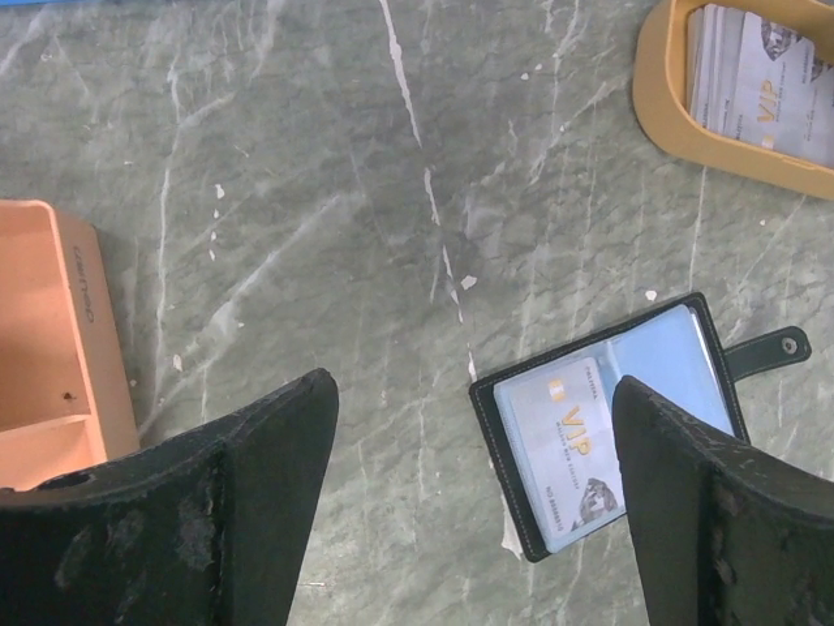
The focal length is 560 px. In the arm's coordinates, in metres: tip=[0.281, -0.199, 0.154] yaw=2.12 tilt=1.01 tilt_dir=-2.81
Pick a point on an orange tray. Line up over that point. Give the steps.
Orange tray: at (61, 387)
Where the gripper would land: (391, 373)
Error right in the picture ≈ -0.142 m
Error up in the picture ≈ -0.007 m
Picture right, in the arm's axes = (cos(yaw), sin(yaw)) = (cos(2.12), sin(2.12)) = (-0.522, 0.853)
Picture up, in the arm's axes = (-sin(yaw), cos(yaw)) = (-0.853, -0.522)
Move = error right × picture right + error up × picture up = -0.142 × (-0.522, 0.853) + (-0.007) × (-0.853, -0.522) = (0.080, -0.117) m
New position = tip + move = (0.281, -0.199) + (0.080, -0.117) = (0.361, -0.316) m
Length of the move = √(0.080² + (-0.117)²) = 0.142 m
Lined up already (within 0.02 m)? 0.142 ≥ 0.02, so no
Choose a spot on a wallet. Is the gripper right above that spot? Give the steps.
Wallet: at (541, 401)
Where the gripper would land: (391, 373)
Error right in the picture ≈ 0.078 m
Error up in the picture ≈ -0.014 m
Picture right, in the arm's axes = (cos(yaw), sin(yaw)) = (cos(2.12), sin(2.12)) = (-0.522, 0.853)
Picture up, in the arm's axes = (-sin(yaw), cos(yaw)) = (-0.853, -0.522)
Move = error right × picture right + error up × picture up = 0.078 × (-0.522, 0.853) + (-0.014) × (-0.853, -0.522) = (-0.029, 0.074) m
New position = tip + move = (0.281, -0.199) + (-0.029, 0.074) = (0.252, -0.125) m
Length of the move = √((-0.029)² + 0.074²) = 0.079 m
Lined up (within 0.02 m)? 0.079 ≥ 0.02, so no
